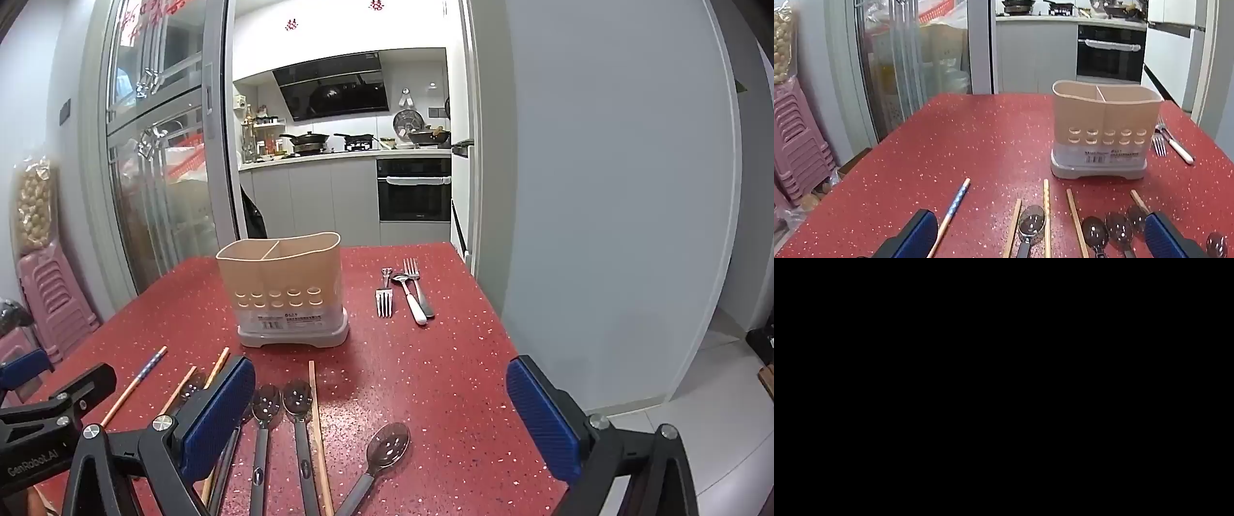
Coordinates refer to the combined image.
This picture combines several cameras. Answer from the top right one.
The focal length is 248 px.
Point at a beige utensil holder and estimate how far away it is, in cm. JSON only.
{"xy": [1104, 132], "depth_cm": 33.6}
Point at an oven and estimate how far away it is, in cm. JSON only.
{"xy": [1111, 53], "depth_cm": 192.6}
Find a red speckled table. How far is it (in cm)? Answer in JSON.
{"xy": [965, 155], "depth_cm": 43.6}
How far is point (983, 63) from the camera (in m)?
0.726
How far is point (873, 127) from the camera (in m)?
1.012
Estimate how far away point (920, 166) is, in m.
0.403
